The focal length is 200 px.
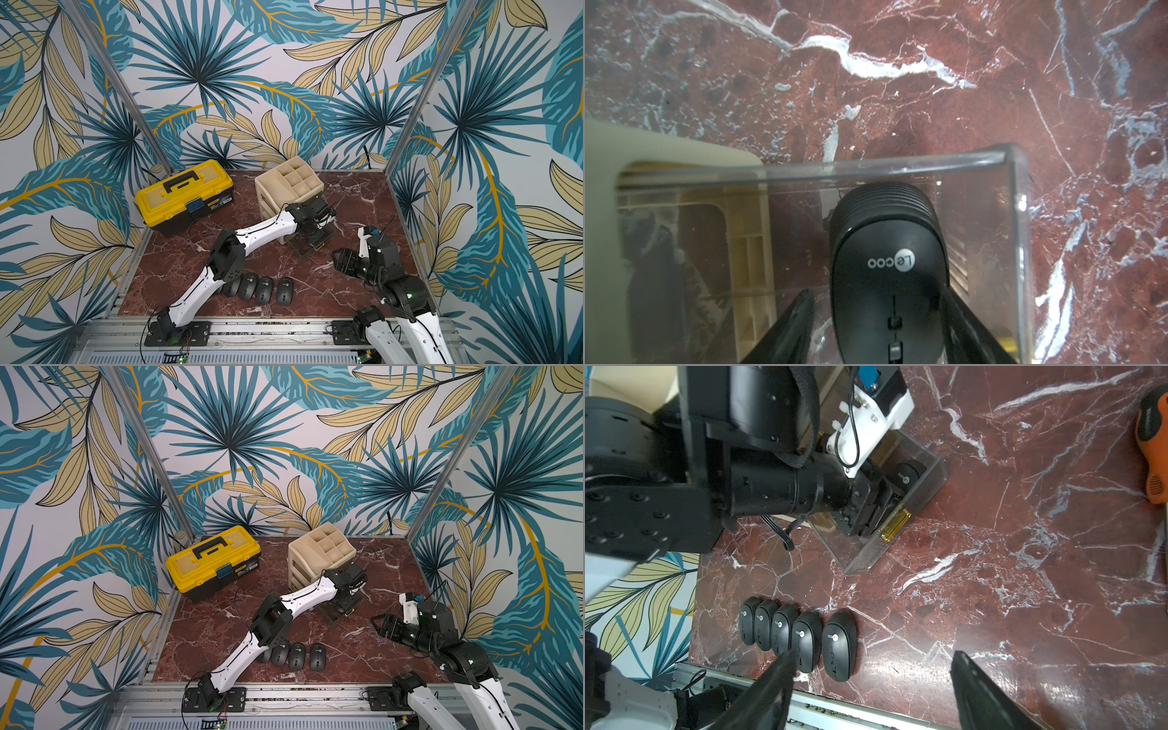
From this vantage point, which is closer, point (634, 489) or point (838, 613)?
point (634, 489)

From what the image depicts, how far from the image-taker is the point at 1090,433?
0.230 metres

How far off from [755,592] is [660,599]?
40.9cm

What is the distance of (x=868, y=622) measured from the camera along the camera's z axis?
1.094 feet

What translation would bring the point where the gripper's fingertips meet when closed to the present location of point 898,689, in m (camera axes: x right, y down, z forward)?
(0.039, 0.143, 0.199)

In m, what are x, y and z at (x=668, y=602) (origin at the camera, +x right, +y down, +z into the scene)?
(-0.645, 0.172, 0.651)

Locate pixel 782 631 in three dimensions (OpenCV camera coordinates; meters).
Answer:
(-0.168, 0.154, 0.388)

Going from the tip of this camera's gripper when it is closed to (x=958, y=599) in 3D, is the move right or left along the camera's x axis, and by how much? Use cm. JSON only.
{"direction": "right", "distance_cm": 11.6}

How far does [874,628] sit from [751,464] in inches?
10.58

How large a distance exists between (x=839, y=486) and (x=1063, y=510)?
0.252m

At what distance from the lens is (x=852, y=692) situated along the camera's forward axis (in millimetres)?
330

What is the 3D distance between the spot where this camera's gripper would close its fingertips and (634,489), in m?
0.147

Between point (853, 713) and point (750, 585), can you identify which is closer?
point (853, 713)

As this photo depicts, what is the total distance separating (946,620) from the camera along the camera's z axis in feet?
0.904

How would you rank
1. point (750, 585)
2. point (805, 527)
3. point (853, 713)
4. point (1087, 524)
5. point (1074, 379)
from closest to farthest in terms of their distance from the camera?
point (1087, 524) < point (1074, 379) < point (853, 713) < point (805, 527) < point (750, 585)

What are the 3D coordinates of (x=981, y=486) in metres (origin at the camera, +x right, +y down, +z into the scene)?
(0.150, -0.074, 0.278)

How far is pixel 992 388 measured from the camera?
0.288 m

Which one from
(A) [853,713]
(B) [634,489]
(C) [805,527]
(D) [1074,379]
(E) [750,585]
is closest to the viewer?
(B) [634,489]

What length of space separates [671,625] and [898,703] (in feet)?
2.498

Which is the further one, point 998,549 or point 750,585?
point 750,585

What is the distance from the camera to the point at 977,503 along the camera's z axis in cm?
27.7

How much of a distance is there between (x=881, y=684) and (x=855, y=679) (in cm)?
4.4

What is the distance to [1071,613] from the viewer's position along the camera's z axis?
21.7 centimetres

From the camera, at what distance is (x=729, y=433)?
0.418ft

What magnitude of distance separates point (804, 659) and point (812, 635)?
0.046 m

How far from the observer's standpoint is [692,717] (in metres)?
0.398

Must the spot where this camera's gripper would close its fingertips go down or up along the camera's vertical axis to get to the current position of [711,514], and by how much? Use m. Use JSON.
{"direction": "up", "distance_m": 0.070}
